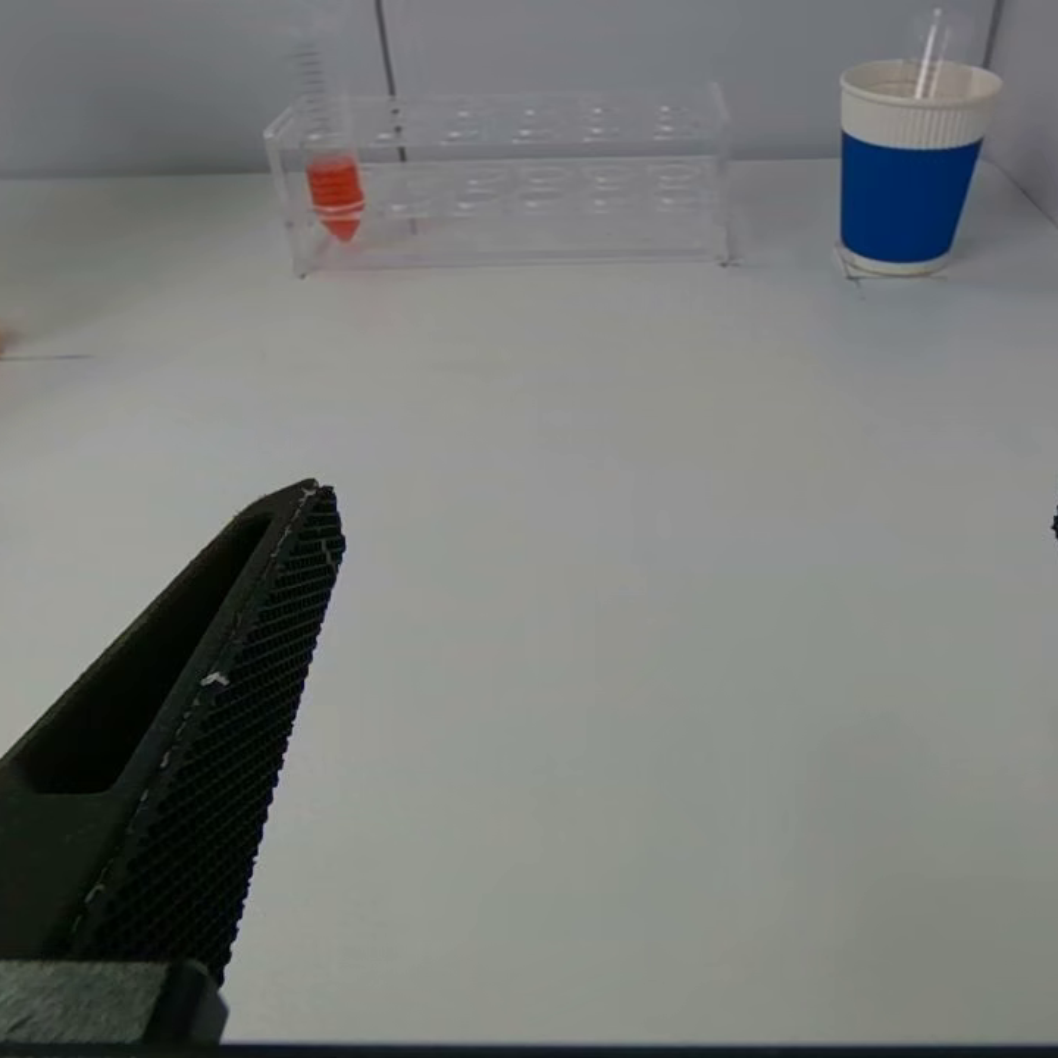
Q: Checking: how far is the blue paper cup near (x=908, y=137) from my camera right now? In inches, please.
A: The estimated depth of the blue paper cup near (x=908, y=137) from the camera is 17.7 in.
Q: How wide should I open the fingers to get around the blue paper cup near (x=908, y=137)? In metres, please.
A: The blue paper cup near (x=908, y=137) is roughly 0.063 m across.
